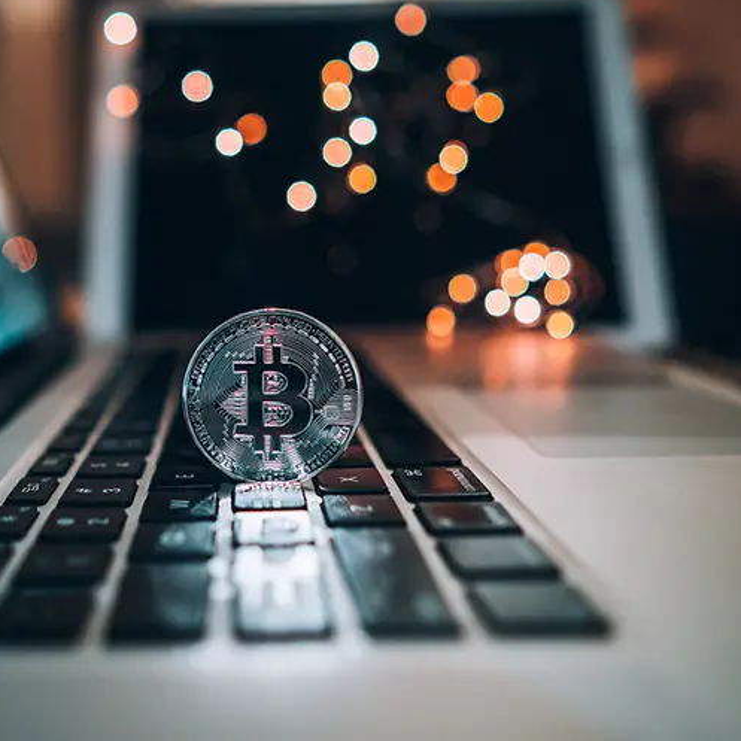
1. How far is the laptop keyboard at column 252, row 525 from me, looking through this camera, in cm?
It's about 18.7 centimeters away.
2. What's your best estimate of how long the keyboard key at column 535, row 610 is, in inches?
0.9 inches.
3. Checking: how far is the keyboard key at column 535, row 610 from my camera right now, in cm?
It's roughly 15.1 centimeters from the lens.
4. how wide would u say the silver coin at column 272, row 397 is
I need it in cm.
Something like 4.1 centimeters.
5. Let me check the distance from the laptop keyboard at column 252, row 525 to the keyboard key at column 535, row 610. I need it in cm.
Approximately 5.8 centimeters.
